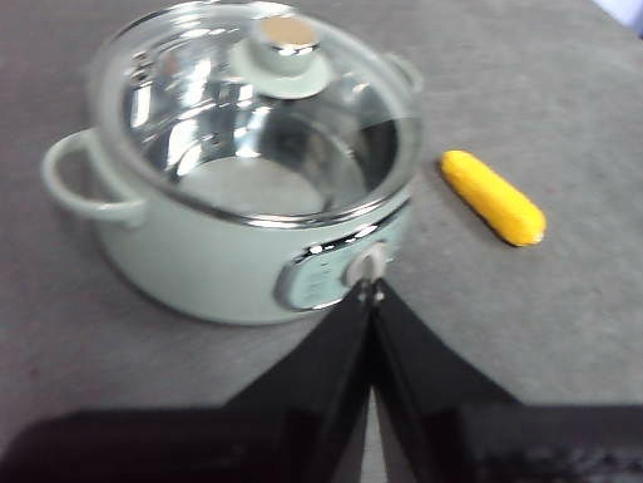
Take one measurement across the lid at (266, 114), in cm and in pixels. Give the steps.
Actual size ~ 23.5 cm
Opposite edges: (91, 110), (418, 118)
Size in pixels = sqrt((418 - 91)**2 + (118 - 110)**2) = 327 px
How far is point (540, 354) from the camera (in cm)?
49.6
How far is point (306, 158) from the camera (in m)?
0.523
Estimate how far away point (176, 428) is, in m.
0.055
